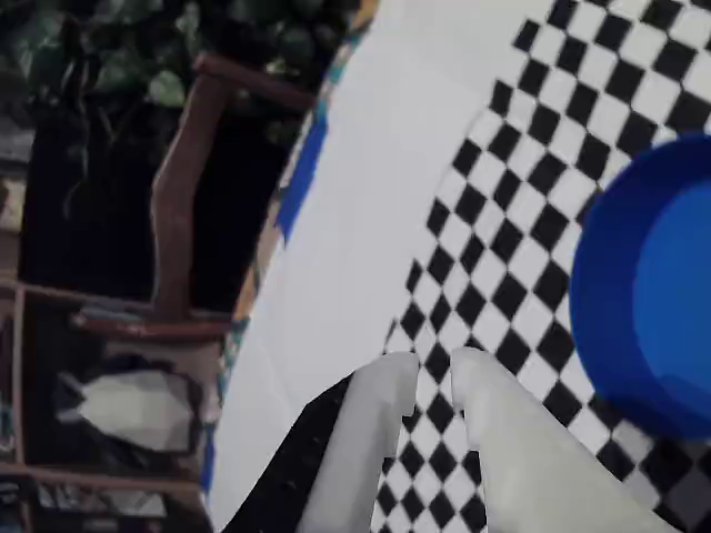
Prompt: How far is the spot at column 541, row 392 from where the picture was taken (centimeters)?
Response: 26.1

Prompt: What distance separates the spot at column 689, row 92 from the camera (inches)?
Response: 8.2

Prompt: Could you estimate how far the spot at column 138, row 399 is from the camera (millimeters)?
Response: 1222

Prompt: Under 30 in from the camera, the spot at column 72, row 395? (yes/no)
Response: No

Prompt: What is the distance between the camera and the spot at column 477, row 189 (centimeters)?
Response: 31.6

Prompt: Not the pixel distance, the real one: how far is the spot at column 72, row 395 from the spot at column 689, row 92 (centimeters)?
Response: 137.4

